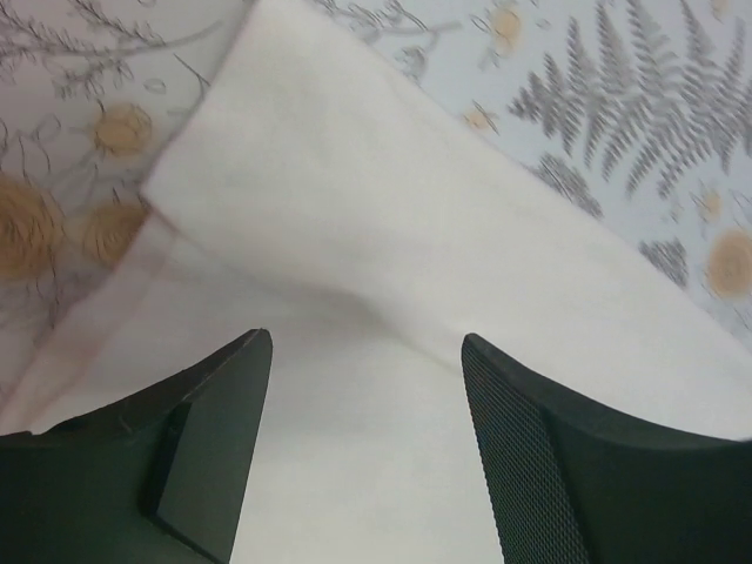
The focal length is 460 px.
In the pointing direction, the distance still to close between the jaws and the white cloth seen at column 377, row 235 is 6.4cm.
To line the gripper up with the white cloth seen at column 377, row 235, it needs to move 0.6cm right.
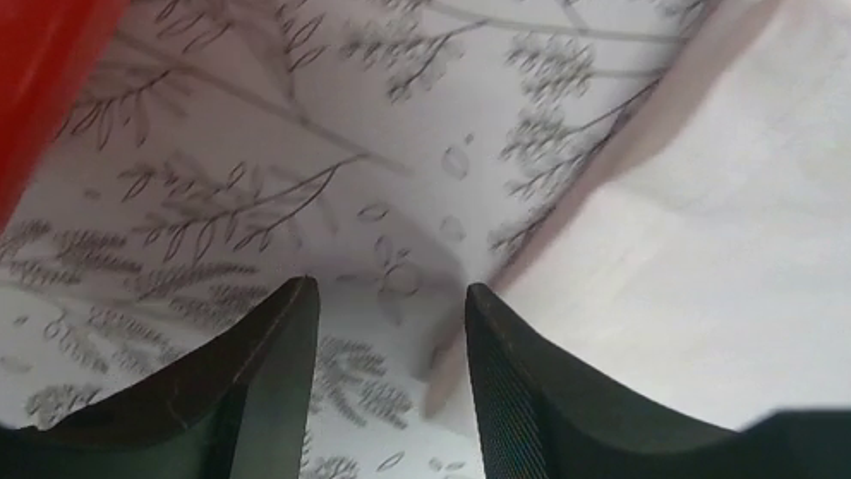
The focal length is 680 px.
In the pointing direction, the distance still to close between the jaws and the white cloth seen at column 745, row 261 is 1.2cm.
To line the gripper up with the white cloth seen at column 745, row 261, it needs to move 8.6cm right.
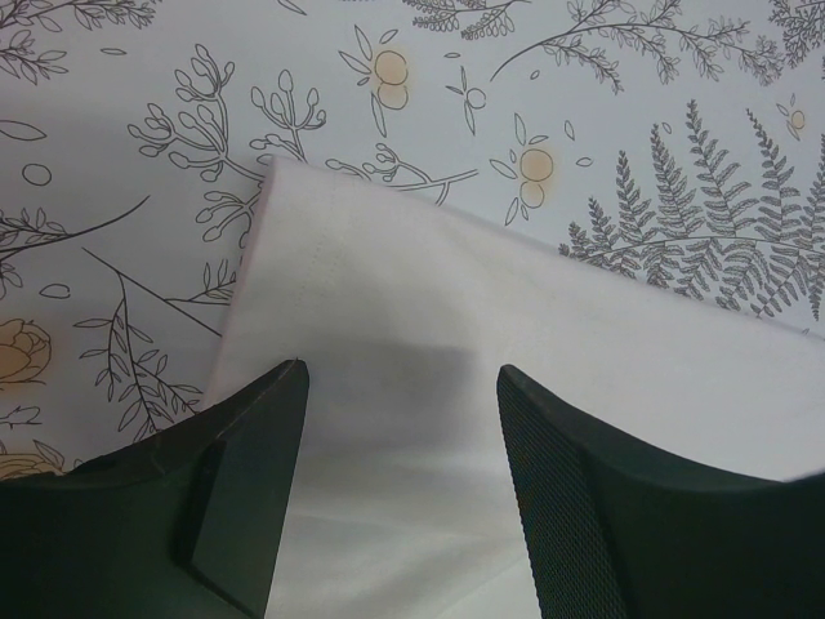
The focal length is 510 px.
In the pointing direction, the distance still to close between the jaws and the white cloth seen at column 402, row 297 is 2.6cm.
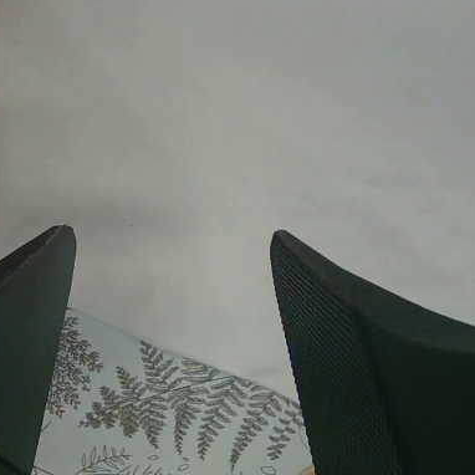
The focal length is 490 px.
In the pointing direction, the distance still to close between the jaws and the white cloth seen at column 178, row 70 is 9.3cm.
